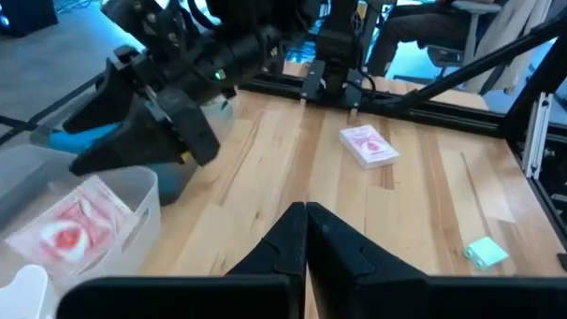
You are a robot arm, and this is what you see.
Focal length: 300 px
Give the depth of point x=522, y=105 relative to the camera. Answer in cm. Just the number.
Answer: 55.7
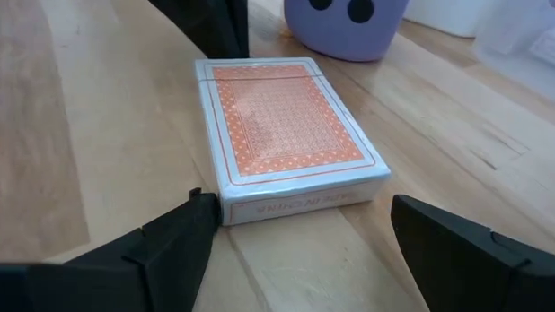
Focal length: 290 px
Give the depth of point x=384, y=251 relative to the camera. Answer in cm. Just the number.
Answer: 10.8
